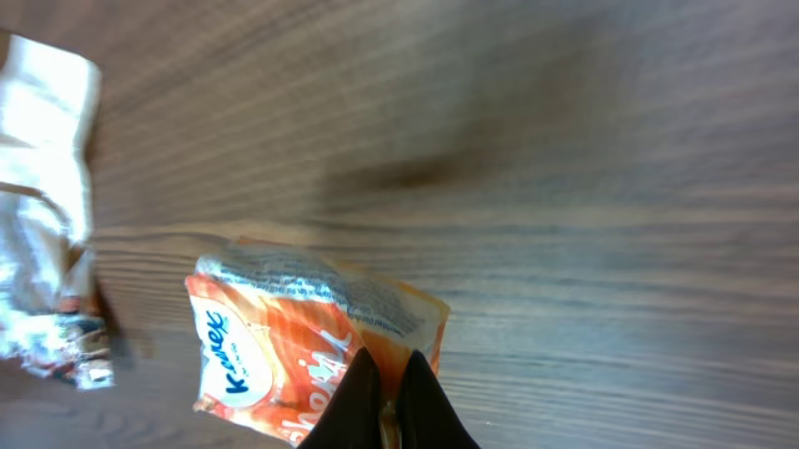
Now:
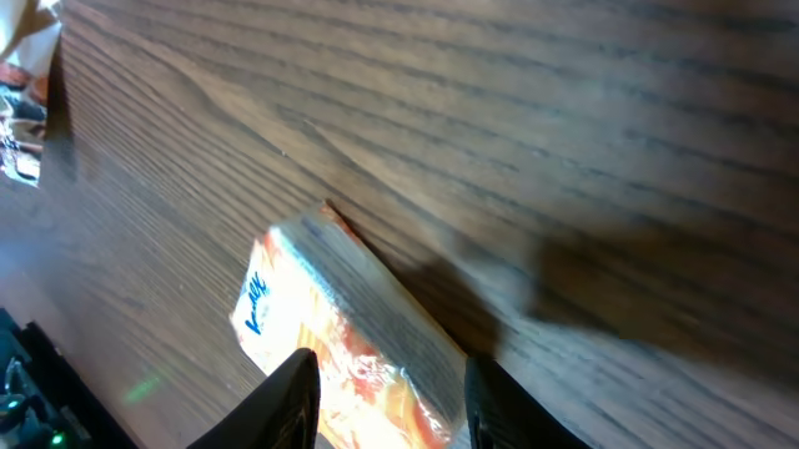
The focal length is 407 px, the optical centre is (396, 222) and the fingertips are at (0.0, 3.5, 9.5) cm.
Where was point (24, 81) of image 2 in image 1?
[77, 304]
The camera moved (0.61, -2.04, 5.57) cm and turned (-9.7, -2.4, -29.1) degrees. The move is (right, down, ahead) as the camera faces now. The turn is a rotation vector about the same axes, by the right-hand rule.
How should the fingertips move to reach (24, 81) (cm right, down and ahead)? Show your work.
Same point in image 1: (77, 304)
Lens distortion: small
With the camera's turn undone = (77, 304) rotated by (9.7, 2.4, 29.1) degrees = (116, 78)
Shift in x = 116 - 24 = 92 px
Pixels from centre = 116 - 396 = -280 px
Depth = (focal length · move right - pixels from centre · move ahead) / shift = (407 · 0.61 - (-280) · 5.57) / 92 = (248.27 - (-1559.6)) / 92 = 1807.87 / 92 = 19.7 cm
Right of the camera ≈ -18.2 cm
Down from the camera ≈ -6.9 cm
Offset = (right, down, depth) - fingertips = (-18.2, -6.9, 19.7) - (0.0, 3.5, 9.5) = (-18.2, -10.4, 10.2) cm
Between the fingers? no
